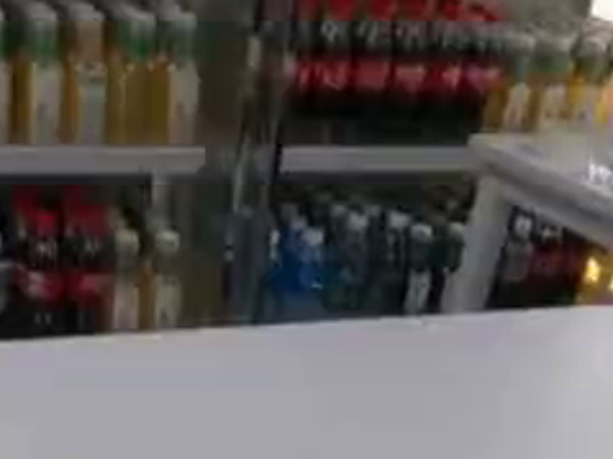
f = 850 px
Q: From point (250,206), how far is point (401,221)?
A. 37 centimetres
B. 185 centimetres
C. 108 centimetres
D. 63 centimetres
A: A
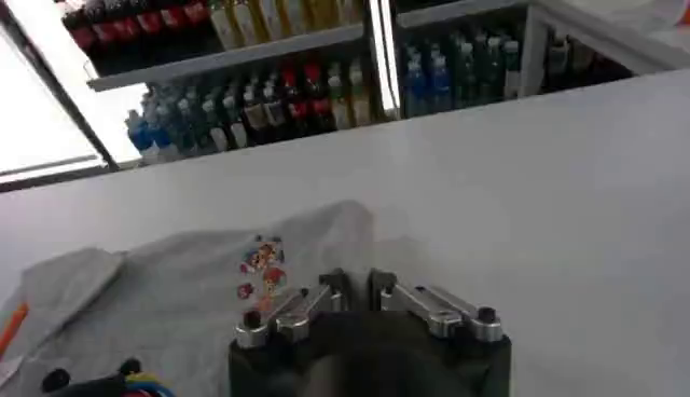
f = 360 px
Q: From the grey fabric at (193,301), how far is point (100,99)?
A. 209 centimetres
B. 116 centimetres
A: A
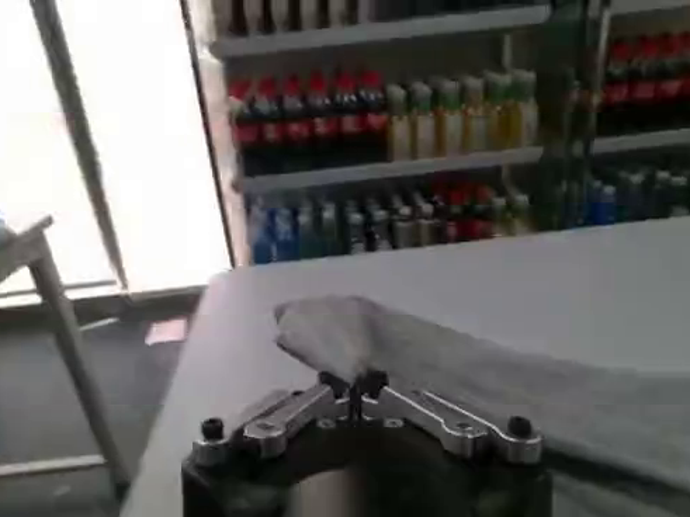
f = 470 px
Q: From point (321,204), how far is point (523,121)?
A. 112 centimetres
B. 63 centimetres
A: B
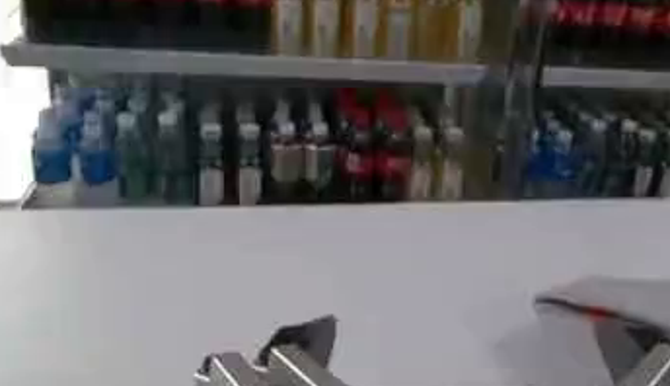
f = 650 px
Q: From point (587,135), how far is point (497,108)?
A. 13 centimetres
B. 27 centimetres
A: B
